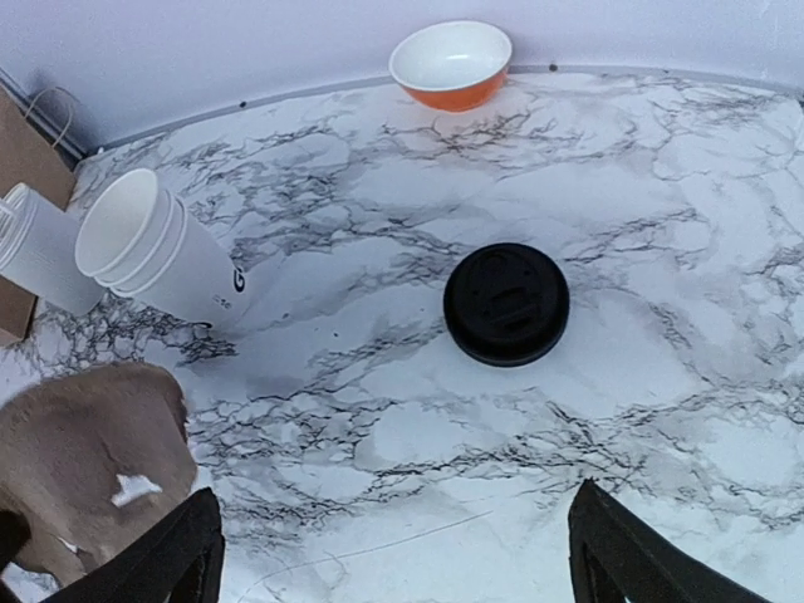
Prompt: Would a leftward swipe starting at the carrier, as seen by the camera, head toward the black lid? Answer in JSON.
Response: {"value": "no"}

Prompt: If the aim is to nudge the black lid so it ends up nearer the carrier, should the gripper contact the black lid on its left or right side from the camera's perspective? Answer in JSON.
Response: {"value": "right"}

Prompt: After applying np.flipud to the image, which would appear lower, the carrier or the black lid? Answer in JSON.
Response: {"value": "the black lid"}

